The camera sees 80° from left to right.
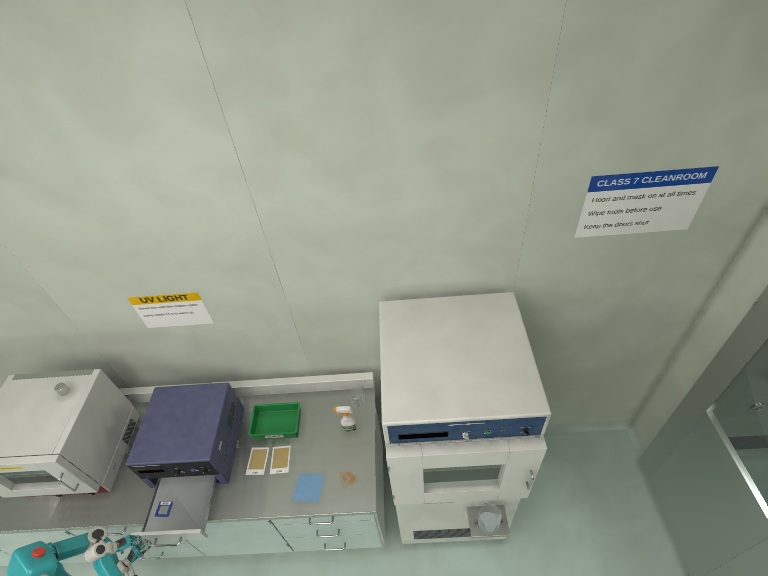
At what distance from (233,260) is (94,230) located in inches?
22.99

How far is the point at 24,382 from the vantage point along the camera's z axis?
238.2cm

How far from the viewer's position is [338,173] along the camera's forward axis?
1807mm

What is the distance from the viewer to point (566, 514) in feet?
9.722

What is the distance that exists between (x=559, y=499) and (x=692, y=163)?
2250mm

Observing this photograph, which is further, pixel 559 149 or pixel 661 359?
pixel 661 359

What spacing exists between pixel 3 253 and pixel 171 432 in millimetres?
1119

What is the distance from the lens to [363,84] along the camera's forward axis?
5.127 ft

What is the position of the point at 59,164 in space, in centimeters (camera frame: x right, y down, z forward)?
(-123.9, -47.2, 175.0)

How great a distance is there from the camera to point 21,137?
166.9cm

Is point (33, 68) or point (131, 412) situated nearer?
point (33, 68)

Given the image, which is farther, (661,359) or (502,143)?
(661,359)

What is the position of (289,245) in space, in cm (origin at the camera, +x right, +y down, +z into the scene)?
(-42.6, -19.1, 206.4)

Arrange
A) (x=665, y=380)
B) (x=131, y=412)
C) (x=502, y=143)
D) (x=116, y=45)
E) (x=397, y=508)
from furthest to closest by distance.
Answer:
(x=665, y=380) > (x=131, y=412) > (x=397, y=508) > (x=502, y=143) > (x=116, y=45)

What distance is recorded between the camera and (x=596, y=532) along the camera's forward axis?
9.441 ft

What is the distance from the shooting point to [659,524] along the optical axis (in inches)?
113.43

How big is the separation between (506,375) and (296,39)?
1.464 meters

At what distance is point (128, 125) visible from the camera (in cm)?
164.6

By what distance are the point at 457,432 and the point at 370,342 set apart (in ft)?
2.864

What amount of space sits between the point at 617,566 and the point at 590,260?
6.335ft

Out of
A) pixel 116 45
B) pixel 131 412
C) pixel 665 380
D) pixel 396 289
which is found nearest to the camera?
pixel 116 45

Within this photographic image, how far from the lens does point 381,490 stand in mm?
2865

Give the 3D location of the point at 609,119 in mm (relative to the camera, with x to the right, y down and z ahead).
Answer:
(824, -616, 1674)
